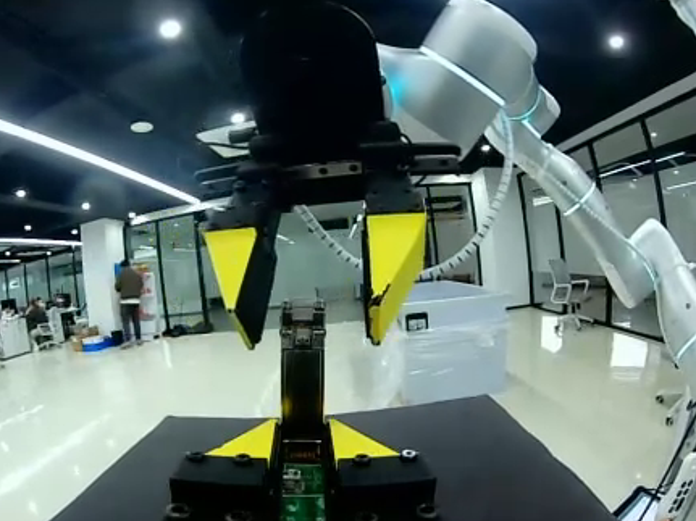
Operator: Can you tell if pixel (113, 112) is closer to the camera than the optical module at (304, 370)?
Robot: nope
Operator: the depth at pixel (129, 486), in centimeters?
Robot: approximately 34cm
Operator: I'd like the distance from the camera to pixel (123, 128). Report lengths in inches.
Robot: approximately 109in
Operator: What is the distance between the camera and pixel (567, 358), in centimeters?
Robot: approximately 285cm
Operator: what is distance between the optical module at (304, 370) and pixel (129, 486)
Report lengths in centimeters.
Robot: approximately 47cm
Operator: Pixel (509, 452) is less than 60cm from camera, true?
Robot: yep
